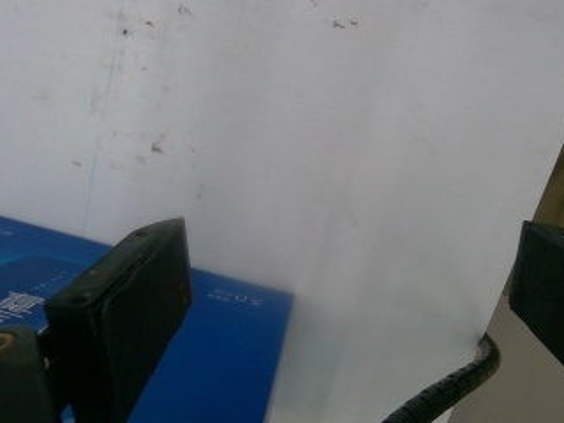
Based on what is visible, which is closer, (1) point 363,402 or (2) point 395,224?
(2) point 395,224

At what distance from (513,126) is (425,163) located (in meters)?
0.061

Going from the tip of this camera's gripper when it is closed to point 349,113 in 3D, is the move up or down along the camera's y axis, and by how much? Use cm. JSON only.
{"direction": "up", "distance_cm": 7.1}

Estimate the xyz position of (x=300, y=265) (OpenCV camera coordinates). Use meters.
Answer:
(0.014, 0.038, 0.269)

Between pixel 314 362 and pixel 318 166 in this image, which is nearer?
pixel 318 166

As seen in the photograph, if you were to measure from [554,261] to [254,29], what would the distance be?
8.74 inches

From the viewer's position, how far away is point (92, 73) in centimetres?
26.2

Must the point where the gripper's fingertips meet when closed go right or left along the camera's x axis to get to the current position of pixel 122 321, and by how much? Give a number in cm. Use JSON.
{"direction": "left", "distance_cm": 4.6}

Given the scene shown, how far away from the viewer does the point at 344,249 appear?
263mm

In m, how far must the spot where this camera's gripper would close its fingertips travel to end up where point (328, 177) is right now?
0.147

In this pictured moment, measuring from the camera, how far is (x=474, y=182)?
0.244m

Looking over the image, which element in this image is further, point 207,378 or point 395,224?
point 395,224

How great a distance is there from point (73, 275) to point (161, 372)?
3.69 inches

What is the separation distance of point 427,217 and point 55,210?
0.260 metres

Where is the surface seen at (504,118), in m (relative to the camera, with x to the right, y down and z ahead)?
(0.144, -0.060, 0.235)

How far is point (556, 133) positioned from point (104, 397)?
278 mm

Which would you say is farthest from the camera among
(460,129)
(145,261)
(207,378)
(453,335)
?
(453,335)

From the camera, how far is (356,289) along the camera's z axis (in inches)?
10.51

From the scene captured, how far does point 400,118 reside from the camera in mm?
243

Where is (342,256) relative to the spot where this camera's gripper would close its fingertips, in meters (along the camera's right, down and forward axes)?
(0.024, 0.024, 0.152)

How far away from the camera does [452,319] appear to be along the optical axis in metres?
0.262

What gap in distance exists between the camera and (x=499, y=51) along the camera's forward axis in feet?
0.750

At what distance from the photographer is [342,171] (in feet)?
0.833

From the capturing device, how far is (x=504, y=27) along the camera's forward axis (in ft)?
0.741

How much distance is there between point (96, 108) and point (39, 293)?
0.128 m

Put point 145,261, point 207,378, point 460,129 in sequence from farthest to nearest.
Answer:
point 460,129 > point 207,378 > point 145,261

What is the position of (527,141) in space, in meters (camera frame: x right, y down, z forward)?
(0.160, -0.045, 0.236)
